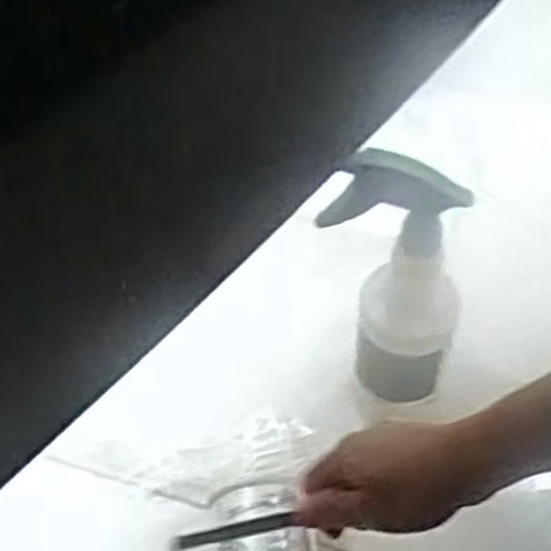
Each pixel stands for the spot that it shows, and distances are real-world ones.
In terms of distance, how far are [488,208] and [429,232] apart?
296 mm

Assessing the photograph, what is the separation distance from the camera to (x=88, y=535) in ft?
2.527

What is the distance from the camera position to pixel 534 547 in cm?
77.4

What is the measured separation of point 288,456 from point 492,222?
343 millimetres

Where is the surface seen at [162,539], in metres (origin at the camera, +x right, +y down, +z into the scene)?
(-0.095, 0.223, 0.787)

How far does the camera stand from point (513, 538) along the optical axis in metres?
0.778

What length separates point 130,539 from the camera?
0.780 m

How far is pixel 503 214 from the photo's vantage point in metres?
0.985

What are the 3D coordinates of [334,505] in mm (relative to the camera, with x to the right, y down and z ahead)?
(35, 137, 546)

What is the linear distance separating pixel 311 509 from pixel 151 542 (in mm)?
273

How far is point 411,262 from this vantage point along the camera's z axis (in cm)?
72.6

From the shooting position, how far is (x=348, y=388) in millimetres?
860

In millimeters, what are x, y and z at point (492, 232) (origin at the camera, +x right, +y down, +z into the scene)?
(229, -45, 979)

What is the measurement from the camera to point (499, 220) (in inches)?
38.70

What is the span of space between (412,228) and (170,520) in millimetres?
323

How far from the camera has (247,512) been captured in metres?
0.733
